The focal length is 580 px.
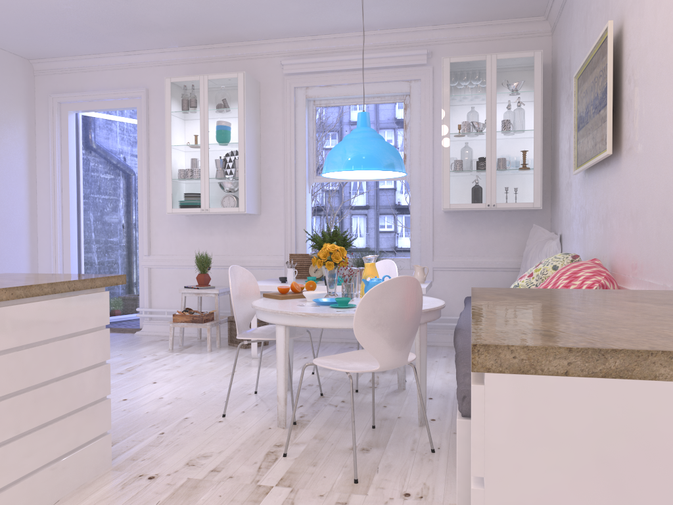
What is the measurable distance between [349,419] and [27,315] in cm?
178

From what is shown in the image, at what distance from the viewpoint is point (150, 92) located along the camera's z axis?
6051 millimetres

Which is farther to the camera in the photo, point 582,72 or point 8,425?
point 582,72

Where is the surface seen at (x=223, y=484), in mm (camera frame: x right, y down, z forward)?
(-464, 950, 2383)

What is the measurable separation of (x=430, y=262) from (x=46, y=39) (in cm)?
427

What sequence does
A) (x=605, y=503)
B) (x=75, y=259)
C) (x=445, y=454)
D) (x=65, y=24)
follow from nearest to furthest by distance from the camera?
(x=605, y=503) < (x=445, y=454) < (x=65, y=24) < (x=75, y=259)

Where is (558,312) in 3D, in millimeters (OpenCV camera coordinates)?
(495, 132, 1296)

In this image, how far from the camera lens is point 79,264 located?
21.4 feet

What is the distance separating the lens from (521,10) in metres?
4.96

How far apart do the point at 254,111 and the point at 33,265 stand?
9.86 feet

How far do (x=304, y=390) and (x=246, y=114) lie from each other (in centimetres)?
278

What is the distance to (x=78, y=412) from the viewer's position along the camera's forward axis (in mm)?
2372

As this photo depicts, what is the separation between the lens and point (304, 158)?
5.73 metres

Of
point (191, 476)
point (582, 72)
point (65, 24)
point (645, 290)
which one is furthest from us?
point (65, 24)

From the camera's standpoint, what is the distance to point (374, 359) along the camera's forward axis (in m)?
2.76

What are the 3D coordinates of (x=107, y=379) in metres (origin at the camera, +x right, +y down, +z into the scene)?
(-1.00, 0.55, 2.56)

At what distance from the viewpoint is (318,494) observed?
90.3 inches

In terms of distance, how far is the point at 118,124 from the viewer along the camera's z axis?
22.7 feet

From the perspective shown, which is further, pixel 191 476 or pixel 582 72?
pixel 582 72

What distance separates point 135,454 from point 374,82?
4032 mm

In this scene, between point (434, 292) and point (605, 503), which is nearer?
point (605, 503)

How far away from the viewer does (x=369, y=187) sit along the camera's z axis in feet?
29.3

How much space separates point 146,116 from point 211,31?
1187 millimetres
